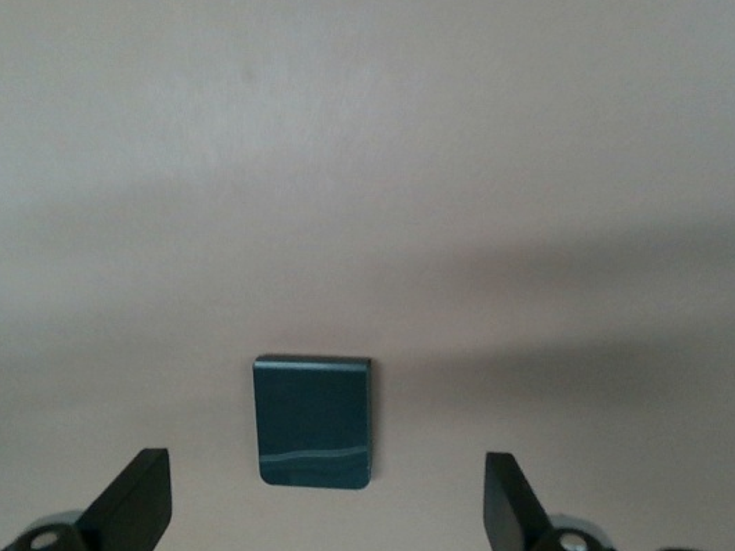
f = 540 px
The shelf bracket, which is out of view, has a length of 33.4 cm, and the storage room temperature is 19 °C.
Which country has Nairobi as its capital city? Kenya.
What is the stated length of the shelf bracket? The stated length of the shelf bracket is 33.4 cm.
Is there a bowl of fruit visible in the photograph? No, there is not.
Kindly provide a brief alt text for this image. A dark, shiny object rests on a plain surface near a robotic gripper.
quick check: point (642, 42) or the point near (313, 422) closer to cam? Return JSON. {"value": "point (642, 42)"}
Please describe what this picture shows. The picture shows a glossy, dark teal, roughly square object on a plain pale surface, with two black gripper fingers visible at the lower edge and soft shadows to the right.
